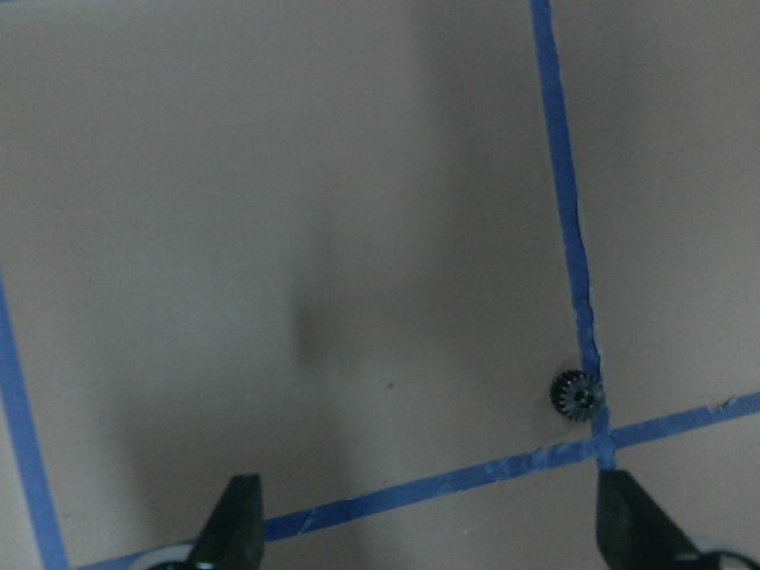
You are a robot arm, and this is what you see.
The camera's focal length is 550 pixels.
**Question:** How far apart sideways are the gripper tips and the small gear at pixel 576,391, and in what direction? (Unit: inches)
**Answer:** right: 2.8

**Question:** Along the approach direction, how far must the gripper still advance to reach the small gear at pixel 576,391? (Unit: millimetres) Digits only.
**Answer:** 78

